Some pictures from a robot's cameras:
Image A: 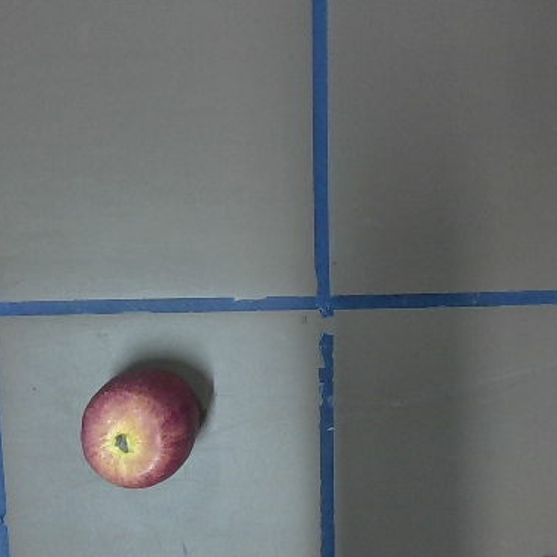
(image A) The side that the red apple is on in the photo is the left.
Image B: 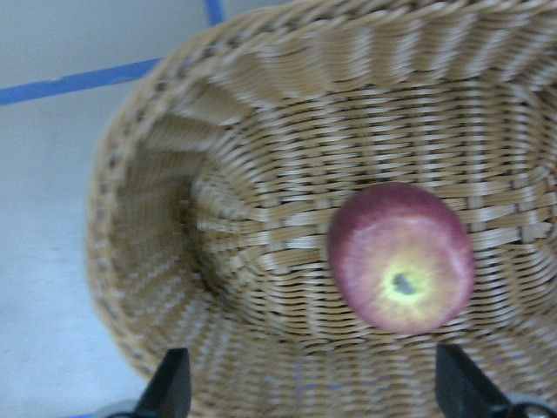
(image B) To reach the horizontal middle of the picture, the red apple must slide left.
